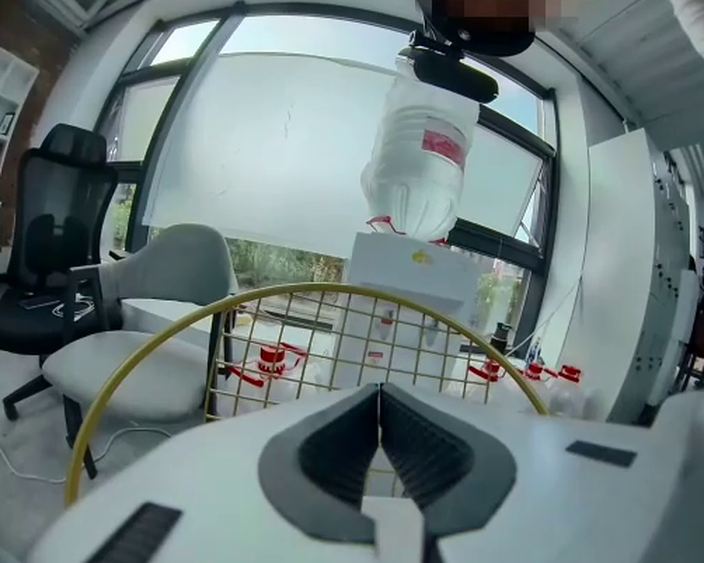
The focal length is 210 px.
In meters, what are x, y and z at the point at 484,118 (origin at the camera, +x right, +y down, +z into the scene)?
(0.792, -1.016, 0.949)

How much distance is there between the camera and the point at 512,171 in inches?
42.11

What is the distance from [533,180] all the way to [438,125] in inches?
52.07

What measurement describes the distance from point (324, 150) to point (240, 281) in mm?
857

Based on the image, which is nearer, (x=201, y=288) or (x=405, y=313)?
(x=405, y=313)

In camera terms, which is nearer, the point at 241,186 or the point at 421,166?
the point at 421,166

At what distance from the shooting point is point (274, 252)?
3.712ft

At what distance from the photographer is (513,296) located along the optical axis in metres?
1.24

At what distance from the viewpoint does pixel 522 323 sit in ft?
3.78

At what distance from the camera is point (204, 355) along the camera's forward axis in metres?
0.53

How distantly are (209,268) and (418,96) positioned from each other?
2.552 feet

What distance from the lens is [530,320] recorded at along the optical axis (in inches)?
42.93

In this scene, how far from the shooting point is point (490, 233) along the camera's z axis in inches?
40.22

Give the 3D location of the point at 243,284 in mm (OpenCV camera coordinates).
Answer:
(-621, 17, 1154)

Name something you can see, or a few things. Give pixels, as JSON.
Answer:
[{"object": "grey chair", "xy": [136, 376]}, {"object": "black office chair", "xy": [52, 282]}]

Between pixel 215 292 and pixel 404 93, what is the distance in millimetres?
786

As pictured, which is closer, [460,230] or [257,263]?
[460,230]

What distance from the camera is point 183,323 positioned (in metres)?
0.21
